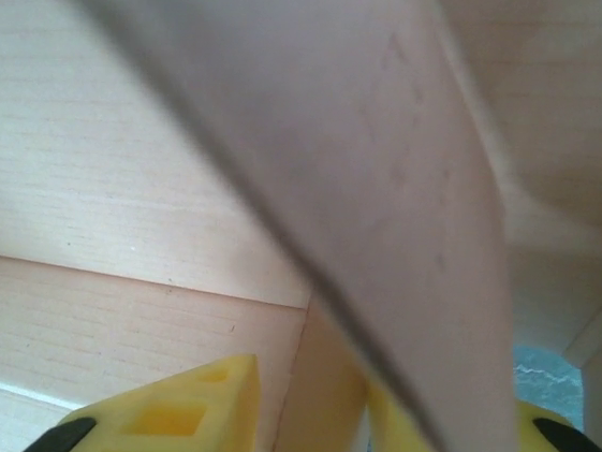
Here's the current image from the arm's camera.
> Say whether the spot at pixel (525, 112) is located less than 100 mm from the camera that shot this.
Yep
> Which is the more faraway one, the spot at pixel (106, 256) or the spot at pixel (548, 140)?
The spot at pixel (106, 256)
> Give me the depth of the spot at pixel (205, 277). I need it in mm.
Roughly 117 mm
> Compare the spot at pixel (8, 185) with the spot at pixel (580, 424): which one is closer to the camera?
The spot at pixel (8, 185)
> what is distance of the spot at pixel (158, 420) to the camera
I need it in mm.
Roughly 74 mm
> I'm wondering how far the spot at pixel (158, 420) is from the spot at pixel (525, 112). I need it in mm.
Roughly 82 mm
